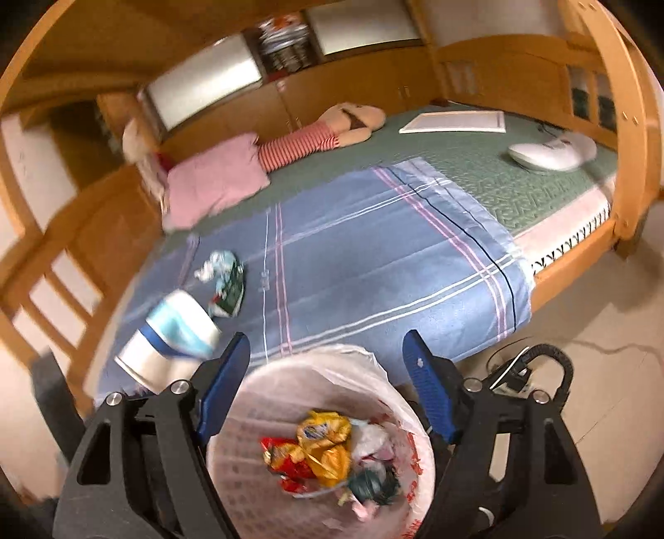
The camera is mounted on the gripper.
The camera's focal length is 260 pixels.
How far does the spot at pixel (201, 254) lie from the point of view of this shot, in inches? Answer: Relative to the camera, the spot at pixel (201, 254) sits at a depth of 29.9 in.
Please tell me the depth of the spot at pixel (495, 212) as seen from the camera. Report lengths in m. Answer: From the viewpoint of this photo, the spot at pixel (495, 212) is 0.433 m away.
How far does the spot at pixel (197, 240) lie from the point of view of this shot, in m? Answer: The spot at pixel (197, 240) is at a depth of 0.844 m.
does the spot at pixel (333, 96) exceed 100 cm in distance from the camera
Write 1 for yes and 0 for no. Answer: 1
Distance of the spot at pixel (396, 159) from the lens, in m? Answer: The range from the camera to the spot at pixel (396, 159) is 0.802 m.
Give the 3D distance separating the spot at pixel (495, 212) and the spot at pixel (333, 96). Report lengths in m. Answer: Between the spot at pixel (495, 212) and the spot at pixel (333, 96), the distance is 1.340 m.
